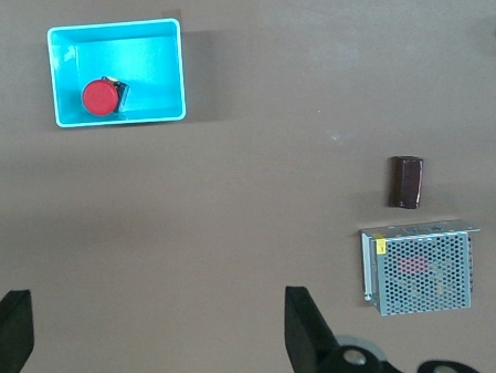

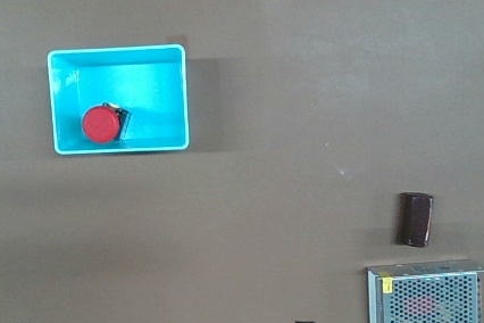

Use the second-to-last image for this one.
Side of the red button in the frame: left.
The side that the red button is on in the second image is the left.
